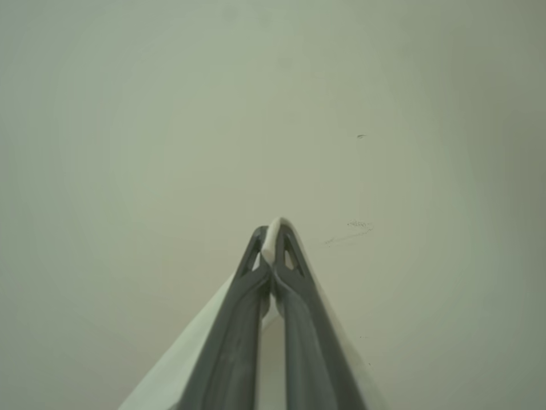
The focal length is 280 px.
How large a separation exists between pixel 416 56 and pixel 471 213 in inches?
6.03

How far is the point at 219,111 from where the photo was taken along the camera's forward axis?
23.7cm

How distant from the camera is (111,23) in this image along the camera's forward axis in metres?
0.367

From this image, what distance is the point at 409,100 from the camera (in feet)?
0.766

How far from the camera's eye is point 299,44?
23.9 cm

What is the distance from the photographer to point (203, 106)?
23.9cm

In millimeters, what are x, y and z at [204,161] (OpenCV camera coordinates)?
(-56, -35, 238)

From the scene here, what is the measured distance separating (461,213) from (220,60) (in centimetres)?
26.3

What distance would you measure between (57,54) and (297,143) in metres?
0.353

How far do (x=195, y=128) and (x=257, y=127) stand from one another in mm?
51

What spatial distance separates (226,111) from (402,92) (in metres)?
0.144

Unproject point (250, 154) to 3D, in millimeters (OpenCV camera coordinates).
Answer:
(-18, -40, 231)

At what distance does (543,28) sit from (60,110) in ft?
1.948

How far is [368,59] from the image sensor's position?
0.232 metres

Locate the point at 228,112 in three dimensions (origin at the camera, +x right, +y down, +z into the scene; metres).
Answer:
(-0.035, -0.075, 0.236)

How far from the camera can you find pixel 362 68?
0.760ft

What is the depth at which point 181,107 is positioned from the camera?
0.790 ft

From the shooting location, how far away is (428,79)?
234 mm
